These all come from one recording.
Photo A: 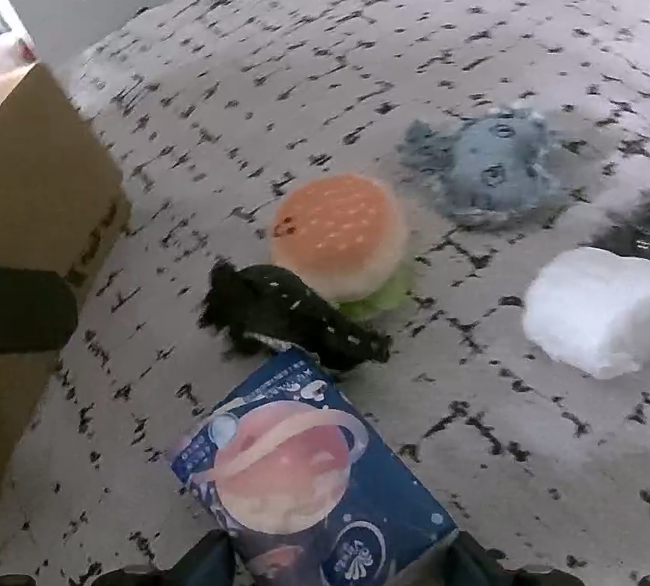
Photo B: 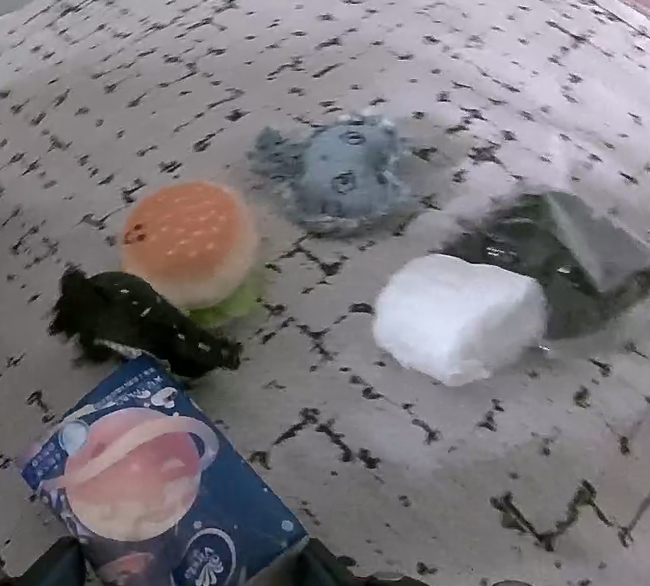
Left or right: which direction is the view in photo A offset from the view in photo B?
Left.
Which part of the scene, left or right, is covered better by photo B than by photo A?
Right.
